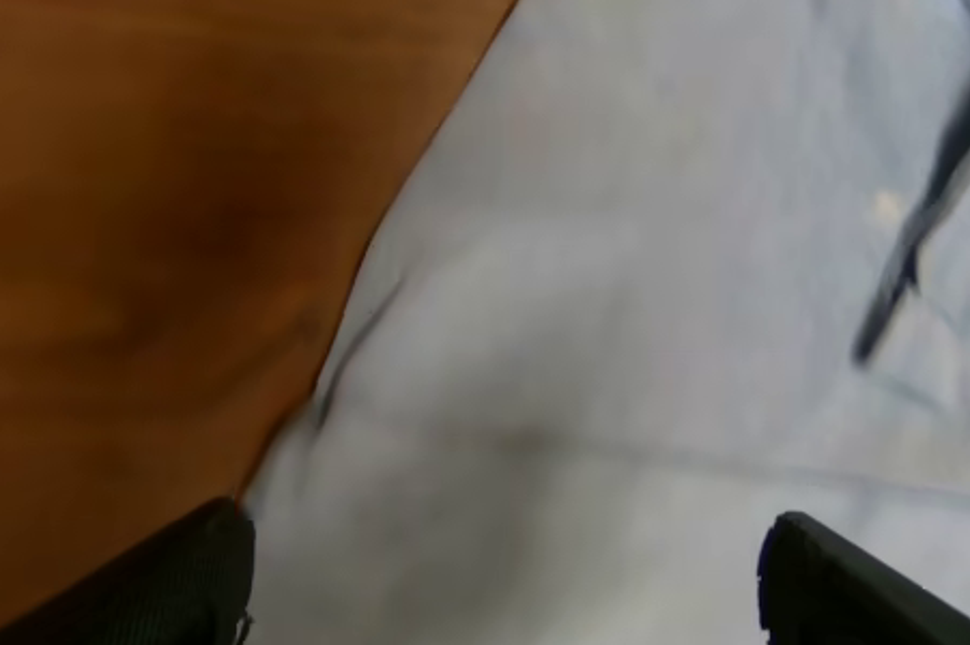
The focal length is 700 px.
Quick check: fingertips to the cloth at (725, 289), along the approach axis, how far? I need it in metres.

0.076 metres more.

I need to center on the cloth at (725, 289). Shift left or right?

Hmm, right.

